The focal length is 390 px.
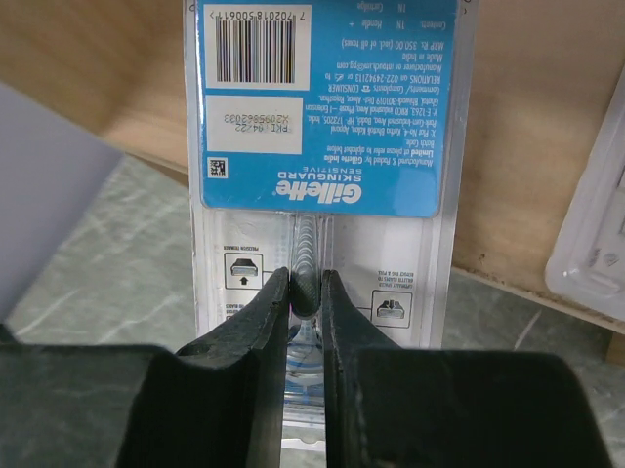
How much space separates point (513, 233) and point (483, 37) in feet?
0.332

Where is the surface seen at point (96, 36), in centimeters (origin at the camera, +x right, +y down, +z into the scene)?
(-13.0, -11.4, 22.1)

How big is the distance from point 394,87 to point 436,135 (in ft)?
0.065

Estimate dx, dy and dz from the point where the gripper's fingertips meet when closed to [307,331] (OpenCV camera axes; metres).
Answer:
(0.000, 0.023, 0.012)

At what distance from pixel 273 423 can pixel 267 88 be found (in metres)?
0.098

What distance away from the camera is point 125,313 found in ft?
1.502

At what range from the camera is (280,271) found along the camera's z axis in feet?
0.457

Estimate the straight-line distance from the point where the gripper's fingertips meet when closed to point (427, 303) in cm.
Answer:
5.1

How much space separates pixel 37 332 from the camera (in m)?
0.485

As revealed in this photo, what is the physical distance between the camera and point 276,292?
0.116 metres

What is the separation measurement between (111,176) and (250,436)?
53.0cm

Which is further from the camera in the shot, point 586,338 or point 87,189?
point 87,189

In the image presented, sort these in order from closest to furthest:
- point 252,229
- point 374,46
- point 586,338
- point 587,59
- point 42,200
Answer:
point 374,46 → point 252,229 → point 587,59 → point 586,338 → point 42,200

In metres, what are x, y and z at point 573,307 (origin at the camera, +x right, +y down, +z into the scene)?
(0.103, 0.031, 0.155)

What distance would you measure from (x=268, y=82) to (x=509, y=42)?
5.32 inches

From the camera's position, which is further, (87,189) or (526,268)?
(87,189)

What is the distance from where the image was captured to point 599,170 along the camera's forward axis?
162 mm

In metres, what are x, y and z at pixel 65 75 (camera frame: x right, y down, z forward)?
(-0.143, -0.088, 0.214)

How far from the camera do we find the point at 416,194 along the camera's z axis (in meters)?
0.126

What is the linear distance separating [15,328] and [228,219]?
0.513 metres

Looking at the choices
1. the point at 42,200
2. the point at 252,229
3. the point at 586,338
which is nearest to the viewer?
the point at 252,229

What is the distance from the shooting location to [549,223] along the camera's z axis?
164mm

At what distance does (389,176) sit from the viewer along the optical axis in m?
0.125

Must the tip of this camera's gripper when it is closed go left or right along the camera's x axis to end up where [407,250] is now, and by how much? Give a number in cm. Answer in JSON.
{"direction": "right", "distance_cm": 4.0}

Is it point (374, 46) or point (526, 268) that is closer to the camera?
point (374, 46)

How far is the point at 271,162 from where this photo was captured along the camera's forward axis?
0.422ft

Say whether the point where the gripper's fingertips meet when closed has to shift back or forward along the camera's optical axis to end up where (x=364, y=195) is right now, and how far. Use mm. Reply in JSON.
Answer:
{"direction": "back", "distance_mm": 22}
